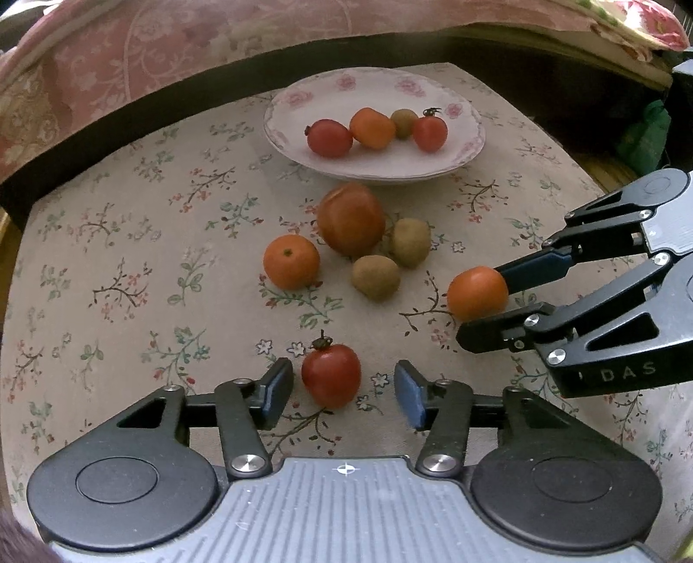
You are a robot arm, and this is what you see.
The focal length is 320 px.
The spot at (583,418) and the spot at (449,23): which of them is farther from the lens?
Answer: The spot at (449,23).
Tell me the distance from the viewpoint to the spot at (182,97).
Answer: 26.8 centimetres.
How far away from the viewer does the spot at (84,283) sit?
Answer: 19.2 centimetres.
Estimate the distance from the camera to the spot at (406,343).
Answer: 17.8 centimetres.
Checking: how far is the spot at (531,279) from my camera right now?
Answer: 15.9 centimetres.
